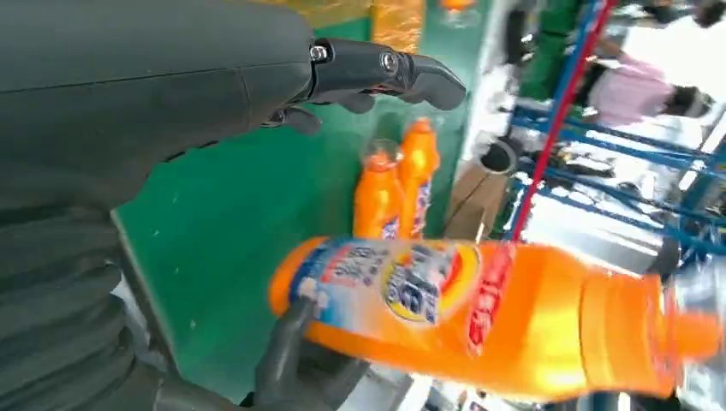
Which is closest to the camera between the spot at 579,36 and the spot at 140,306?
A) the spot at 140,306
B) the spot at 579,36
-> A) the spot at 140,306
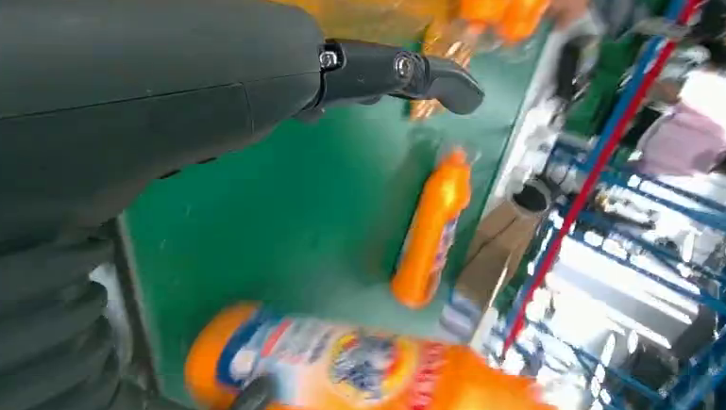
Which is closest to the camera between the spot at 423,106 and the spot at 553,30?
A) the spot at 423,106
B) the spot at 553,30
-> A) the spot at 423,106
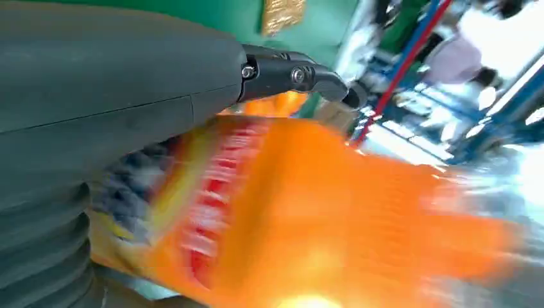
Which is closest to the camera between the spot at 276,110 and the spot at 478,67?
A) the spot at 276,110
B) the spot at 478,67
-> A) the spot at 276,110
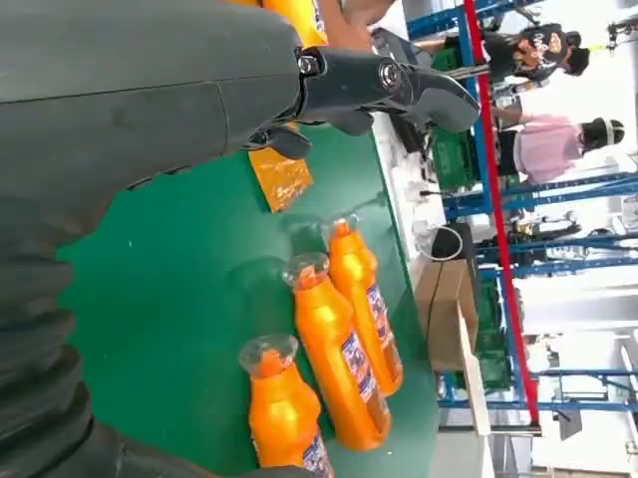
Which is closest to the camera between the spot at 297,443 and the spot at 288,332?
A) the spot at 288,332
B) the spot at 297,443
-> B) the spot at 297,443
